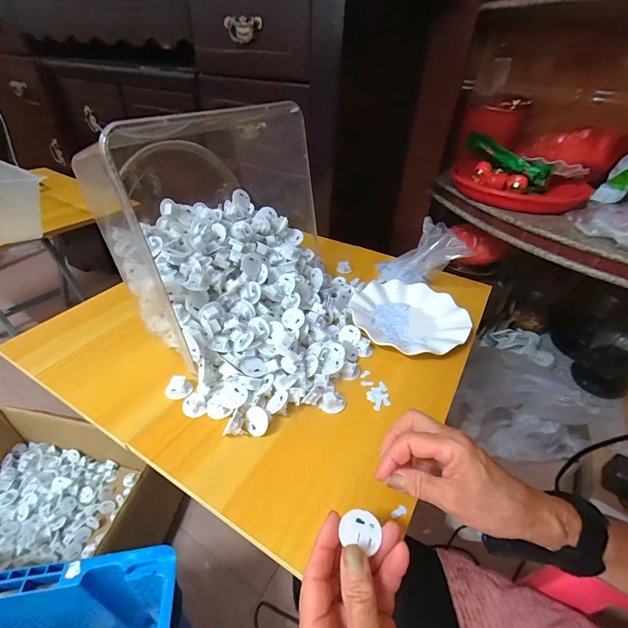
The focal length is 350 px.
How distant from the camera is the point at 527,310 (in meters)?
1.305

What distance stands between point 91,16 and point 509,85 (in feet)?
4.487

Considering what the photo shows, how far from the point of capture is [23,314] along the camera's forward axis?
1402mm

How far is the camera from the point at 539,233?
814 mm

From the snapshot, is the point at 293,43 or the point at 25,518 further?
the point at 25,518

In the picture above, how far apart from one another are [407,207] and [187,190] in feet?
2.450

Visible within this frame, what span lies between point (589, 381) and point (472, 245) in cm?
56.3

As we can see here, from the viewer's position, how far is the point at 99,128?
1143 millimetres

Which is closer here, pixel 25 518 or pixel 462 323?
pixel 462 323

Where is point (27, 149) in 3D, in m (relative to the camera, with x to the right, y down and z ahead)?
(-1.082, -0.621, 1.306)

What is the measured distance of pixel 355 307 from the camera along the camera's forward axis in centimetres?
56.9

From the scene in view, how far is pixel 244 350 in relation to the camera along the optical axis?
17.42 inches

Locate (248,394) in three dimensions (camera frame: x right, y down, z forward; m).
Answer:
(-0.080, 0.098, 0.421)

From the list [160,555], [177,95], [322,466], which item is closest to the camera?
[322,466]

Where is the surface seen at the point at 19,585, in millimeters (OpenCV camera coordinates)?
(-405, 372, 475)

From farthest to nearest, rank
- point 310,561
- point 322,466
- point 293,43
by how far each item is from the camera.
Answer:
1. point 293,43
2. point 322,466
3. point 310,561

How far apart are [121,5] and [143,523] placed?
1168 millimetres

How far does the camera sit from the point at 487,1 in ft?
2.558

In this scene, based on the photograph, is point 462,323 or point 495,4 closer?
point 462,323

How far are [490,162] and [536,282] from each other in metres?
0.511

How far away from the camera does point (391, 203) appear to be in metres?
1.139

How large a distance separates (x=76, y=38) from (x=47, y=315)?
1022 millimetres

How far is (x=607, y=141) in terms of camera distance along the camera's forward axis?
935mm
